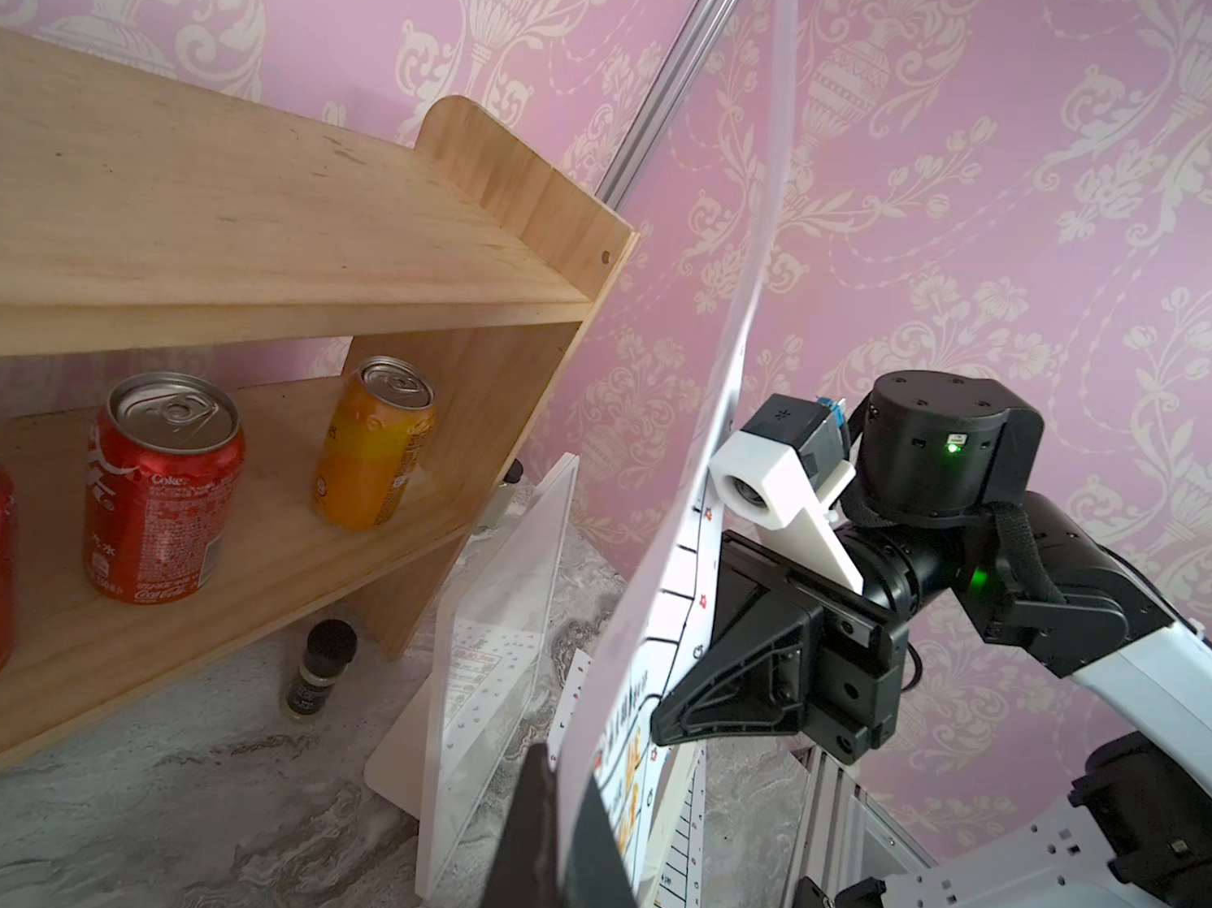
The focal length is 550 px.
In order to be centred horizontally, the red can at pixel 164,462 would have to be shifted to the right.
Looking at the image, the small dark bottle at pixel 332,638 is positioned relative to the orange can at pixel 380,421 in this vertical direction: down.
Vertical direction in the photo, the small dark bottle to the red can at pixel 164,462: up.
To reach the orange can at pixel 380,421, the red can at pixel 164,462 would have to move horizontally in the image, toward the right.
